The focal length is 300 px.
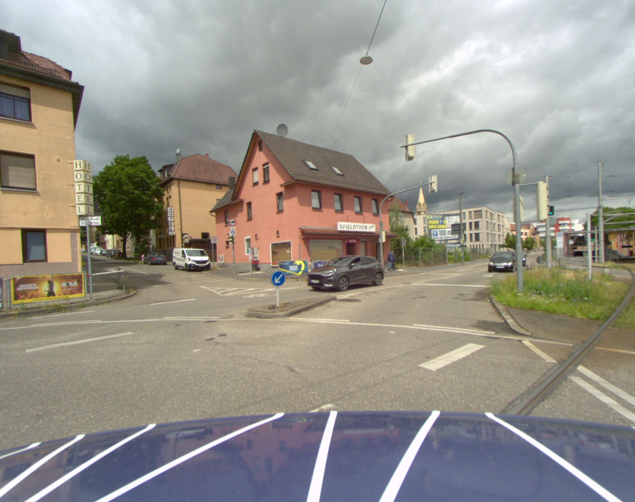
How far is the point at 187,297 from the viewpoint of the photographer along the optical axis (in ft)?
43.6

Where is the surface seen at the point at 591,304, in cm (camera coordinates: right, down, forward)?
(731, 141, 757)

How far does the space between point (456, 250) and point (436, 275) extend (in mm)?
19172

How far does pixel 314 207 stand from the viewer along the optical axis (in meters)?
21.4

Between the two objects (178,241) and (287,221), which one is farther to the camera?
(178,241)

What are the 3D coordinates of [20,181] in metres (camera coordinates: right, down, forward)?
(-11.11, -2.59, 12.20)

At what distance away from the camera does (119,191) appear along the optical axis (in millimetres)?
36376

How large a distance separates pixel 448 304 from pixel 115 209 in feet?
144

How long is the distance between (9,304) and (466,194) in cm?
3670

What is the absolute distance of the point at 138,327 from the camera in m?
7.63

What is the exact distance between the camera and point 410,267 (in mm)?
30290

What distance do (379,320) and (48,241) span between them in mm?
13159

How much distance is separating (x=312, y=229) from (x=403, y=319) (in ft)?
44.6

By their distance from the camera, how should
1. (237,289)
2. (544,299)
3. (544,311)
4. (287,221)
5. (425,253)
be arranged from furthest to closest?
(425,253)
(287,221)
(237,289)
(544,299)
(544,311)

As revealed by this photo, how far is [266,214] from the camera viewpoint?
76.9 ft

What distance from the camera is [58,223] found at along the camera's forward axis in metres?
12.7

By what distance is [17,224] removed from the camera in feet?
39.2

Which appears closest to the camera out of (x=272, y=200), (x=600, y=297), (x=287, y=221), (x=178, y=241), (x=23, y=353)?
(x=23, y=353)

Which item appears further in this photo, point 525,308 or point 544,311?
point 525,308

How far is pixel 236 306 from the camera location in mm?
10471

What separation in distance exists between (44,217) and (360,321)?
1288 centimetres

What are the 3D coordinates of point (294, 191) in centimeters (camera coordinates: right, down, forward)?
(-146, -399, 2060)

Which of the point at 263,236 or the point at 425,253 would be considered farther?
the point at 425,253
